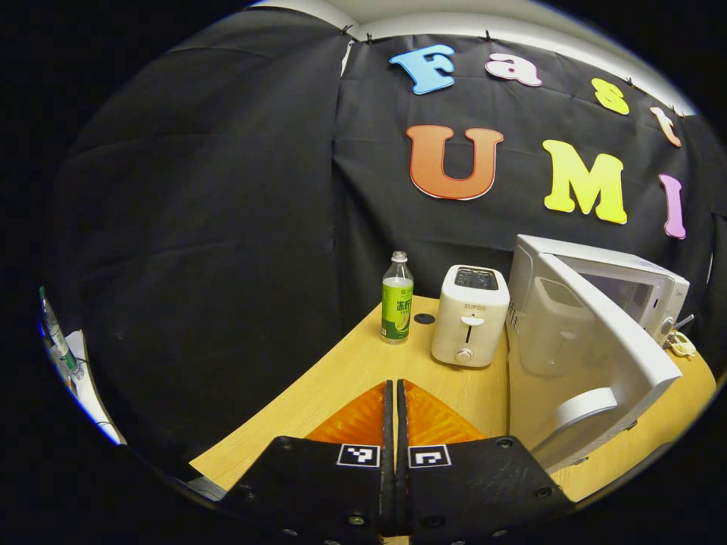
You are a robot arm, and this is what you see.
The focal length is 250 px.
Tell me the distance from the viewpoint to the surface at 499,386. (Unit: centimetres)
The camera is separated from the surface at 499,386 by 31.2 centimetres.
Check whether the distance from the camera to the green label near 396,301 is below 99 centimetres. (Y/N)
Y.
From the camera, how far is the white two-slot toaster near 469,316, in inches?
The camera sees the white two-slot toaster near 469,316 at a depth of 13.4 inches.
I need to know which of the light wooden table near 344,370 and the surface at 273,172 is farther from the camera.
Between the light wooden table near 344,370 and the surface at 273,172, the object deeper in the scene is the surface at 273,172.
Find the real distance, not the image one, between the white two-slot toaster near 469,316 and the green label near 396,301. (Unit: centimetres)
Straight-line distance, the white two-slot toaster near 469,316 to the green label near 396,301: 13.8 centimetres.
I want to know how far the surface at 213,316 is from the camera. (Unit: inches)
The surface at 213,316 appears at a camera distance of 22.5 inches.
